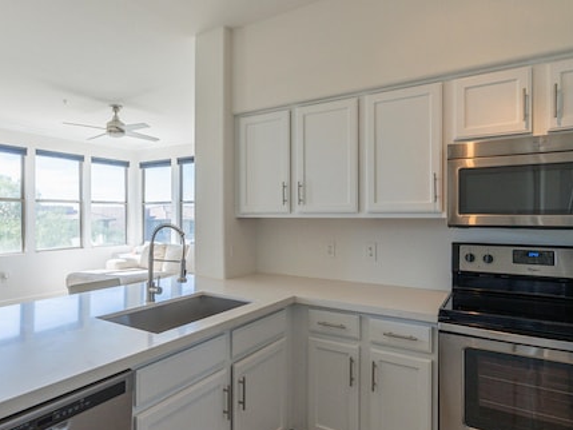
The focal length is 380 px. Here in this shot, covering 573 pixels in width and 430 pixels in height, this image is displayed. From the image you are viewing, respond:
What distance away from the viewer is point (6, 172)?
536 cm

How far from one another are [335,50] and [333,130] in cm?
49

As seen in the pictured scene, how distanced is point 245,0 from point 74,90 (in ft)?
8.35

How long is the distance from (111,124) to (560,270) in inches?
172

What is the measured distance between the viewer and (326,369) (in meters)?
2.11

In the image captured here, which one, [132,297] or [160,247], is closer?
[132,297]

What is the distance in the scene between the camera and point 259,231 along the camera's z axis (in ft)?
10.0

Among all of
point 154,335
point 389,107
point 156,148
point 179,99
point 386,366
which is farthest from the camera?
point 156,148

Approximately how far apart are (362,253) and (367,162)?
0.65 meters

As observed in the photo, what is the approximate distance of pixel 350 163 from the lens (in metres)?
2.42

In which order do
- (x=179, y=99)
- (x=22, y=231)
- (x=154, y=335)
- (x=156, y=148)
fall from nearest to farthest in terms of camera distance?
1. (x=154, y=335)
2. (x=179, y=99)
3. (x=22, y=231)
4. (x=156, y=148)

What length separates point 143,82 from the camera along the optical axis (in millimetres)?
3841

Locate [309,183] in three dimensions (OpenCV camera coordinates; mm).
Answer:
(130, -195, 2534)

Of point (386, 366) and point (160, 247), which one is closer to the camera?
point (386, 366)

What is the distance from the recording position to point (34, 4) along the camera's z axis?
7.82 ft

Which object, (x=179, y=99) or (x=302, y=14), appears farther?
(x=179, y=99)

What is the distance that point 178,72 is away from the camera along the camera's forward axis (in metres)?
3.65

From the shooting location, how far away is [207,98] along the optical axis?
2825 millimetres

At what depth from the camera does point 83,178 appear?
6.47 metres

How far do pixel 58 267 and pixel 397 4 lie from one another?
19.9ft

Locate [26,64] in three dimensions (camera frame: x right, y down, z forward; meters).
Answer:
(-2.38, -1.37, 3.29)

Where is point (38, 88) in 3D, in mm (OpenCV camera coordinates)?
(-2694, -1367, 3912)

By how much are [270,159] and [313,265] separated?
83 cm
